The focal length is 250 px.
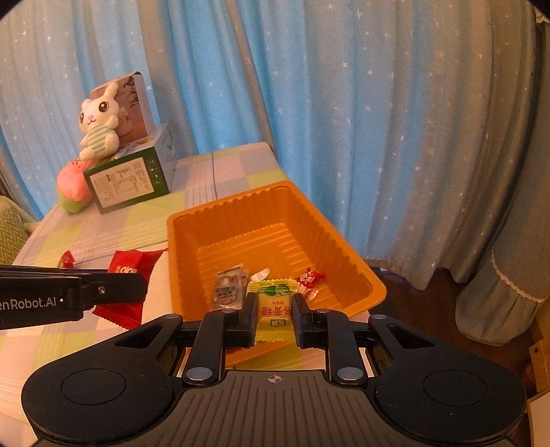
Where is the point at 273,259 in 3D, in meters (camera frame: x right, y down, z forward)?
(0.000, 0.032, 0.390)

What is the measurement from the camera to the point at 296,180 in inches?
37.35

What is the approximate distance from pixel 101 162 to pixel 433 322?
55.34 inches

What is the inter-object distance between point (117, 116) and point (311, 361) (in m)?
0.65

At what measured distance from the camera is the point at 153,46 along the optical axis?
1.778 feet

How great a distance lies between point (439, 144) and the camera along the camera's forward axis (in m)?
0.75

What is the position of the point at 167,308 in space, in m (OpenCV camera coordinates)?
(-0.151, 0.100, 0.339)

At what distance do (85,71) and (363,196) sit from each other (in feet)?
3.98

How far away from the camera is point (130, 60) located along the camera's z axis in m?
0.63

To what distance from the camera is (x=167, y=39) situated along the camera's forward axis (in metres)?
0.55

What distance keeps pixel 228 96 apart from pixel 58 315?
0.86 metres

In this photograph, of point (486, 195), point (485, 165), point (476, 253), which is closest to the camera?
point (485, 165)

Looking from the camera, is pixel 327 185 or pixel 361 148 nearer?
pixel 361 148

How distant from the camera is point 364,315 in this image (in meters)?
0.30

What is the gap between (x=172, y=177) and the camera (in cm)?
63.2

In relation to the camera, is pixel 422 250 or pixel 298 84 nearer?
pixel 298 84

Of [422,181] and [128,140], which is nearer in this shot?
[128,140]

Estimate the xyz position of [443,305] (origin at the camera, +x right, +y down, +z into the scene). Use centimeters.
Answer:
(85.3, 34.0, 106.3)

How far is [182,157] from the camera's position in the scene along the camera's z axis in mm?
780

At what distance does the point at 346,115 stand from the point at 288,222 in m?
0.49

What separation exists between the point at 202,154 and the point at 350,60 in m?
0.54

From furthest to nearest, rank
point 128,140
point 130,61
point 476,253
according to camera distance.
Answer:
point 476,253 > point 130,61 > point 128,140

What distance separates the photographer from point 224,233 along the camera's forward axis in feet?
1.40
